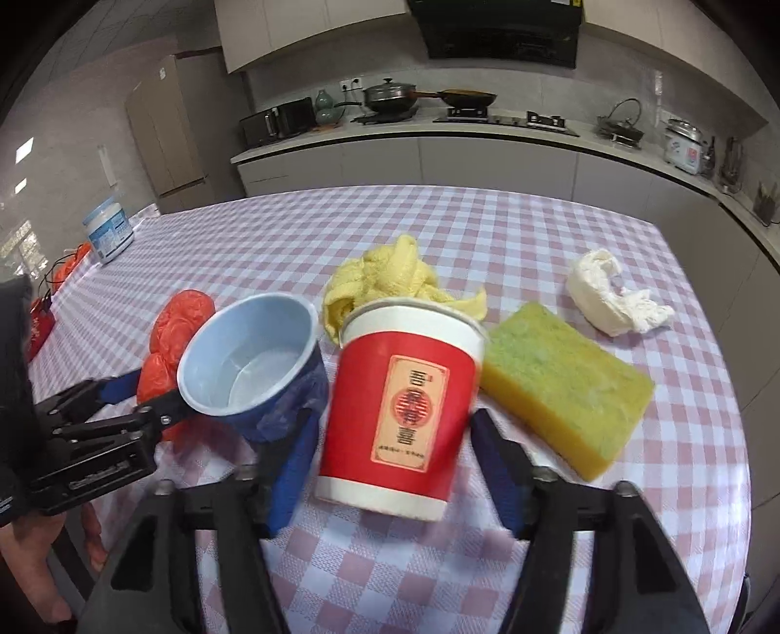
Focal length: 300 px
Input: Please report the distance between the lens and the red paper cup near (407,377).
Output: 4.0 inches.
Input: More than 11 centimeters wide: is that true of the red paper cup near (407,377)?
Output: Nope.
